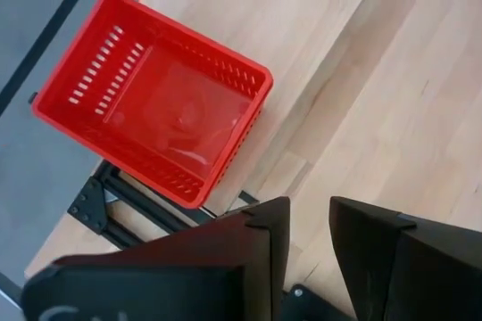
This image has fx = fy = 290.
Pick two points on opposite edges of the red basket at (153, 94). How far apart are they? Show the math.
Actual span ~ 15.1 cm
Edge pixels: (71, 45), (238, 145)
Apparent span = sqrt((238 - 71)**2 + (145 - 45)**2) = 195 px
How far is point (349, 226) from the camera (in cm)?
8.5
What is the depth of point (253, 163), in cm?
26.7
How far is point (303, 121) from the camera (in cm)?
44.0
